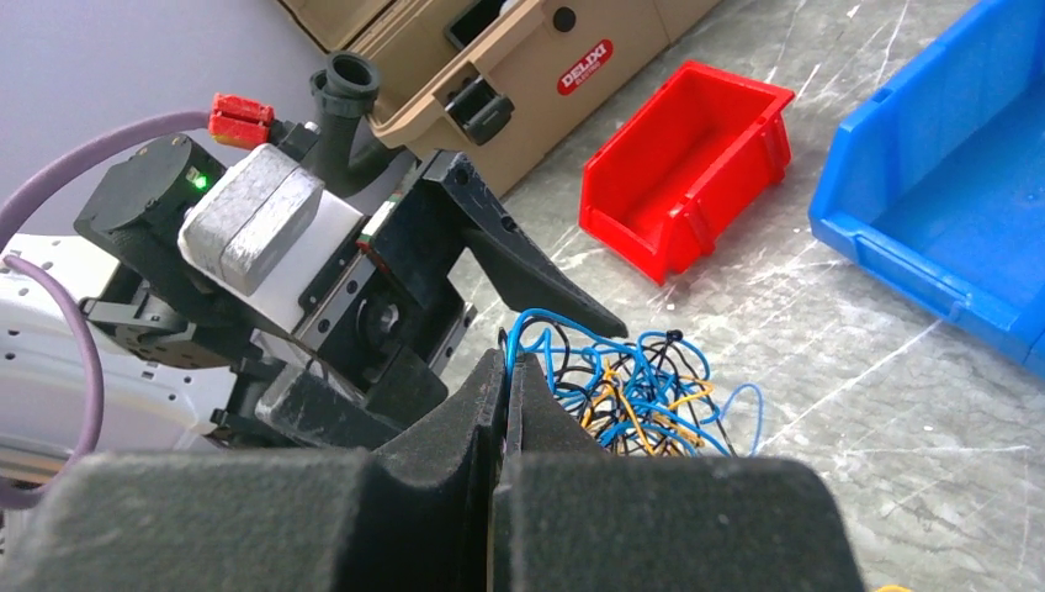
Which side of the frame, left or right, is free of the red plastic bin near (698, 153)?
Left.
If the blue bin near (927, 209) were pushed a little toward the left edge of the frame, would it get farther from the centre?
No.
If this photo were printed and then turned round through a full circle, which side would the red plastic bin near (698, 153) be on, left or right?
Right.
